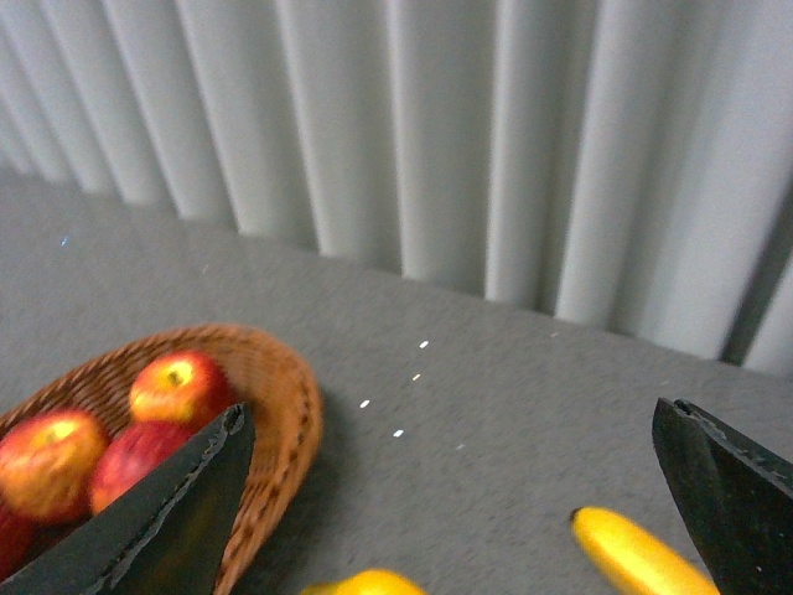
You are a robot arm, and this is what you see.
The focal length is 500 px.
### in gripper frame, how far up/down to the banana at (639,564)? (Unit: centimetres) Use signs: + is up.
-19.3

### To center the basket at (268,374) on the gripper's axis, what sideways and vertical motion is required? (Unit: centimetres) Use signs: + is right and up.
[-11.3, -17.9]

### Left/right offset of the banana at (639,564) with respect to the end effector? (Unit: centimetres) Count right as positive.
12.7

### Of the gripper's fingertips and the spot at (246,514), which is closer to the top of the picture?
the gripper's fingertips

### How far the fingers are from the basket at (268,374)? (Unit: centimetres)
31.9

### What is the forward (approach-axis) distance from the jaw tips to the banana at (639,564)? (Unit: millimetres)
88

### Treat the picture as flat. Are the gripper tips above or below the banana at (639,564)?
above

